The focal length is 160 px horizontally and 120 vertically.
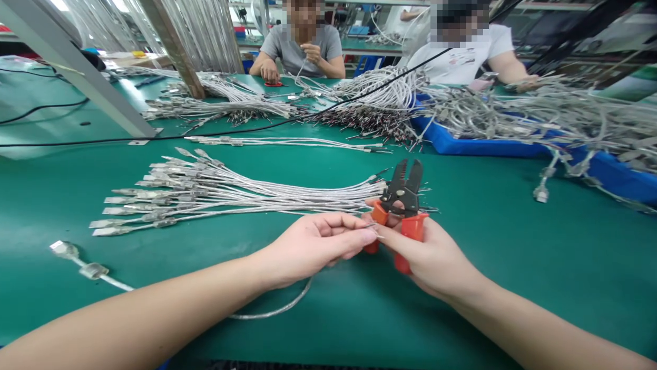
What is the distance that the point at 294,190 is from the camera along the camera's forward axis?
0.308 metres

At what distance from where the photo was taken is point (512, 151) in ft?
1.530

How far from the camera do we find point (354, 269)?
24.4 cm

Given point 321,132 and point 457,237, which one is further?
point 321,132

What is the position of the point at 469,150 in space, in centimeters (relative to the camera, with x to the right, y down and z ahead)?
(34.2, -11.6, 46.8)

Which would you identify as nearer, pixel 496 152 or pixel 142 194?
pixel 142 194

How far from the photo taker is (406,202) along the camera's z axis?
192mm

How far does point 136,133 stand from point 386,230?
1.993 ft

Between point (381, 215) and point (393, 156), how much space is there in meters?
0.303

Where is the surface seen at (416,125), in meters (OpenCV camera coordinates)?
(0.268, -0.251, 0.563)

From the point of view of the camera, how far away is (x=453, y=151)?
47.6cm

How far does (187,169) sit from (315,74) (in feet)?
3.435

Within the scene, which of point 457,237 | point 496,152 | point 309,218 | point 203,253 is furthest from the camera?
point 496,152

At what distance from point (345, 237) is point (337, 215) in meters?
0.036

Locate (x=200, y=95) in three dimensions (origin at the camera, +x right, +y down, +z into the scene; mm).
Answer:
(-483, -453, 534)

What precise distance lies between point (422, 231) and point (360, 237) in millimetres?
68

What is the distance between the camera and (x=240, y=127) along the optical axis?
0.452 meters

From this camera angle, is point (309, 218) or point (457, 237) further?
point (457, 237)

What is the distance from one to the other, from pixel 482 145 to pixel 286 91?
776mm

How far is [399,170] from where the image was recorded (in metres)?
0.197

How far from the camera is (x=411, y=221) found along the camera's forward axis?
0.188 metres

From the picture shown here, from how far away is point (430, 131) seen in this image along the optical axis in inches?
20.61

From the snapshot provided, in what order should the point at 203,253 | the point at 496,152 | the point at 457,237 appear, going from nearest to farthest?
1. the point at 203,253
2. the point at 457,237
3. the point at 496,152
